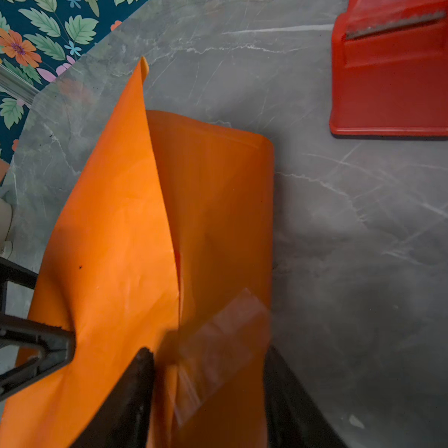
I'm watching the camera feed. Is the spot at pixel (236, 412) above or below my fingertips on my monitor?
below
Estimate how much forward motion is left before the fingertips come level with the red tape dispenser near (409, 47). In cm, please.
5.4
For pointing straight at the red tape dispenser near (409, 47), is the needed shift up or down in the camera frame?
up
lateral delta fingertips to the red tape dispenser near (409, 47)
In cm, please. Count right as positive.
8.1
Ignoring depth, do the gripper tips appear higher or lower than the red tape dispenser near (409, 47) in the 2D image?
lower
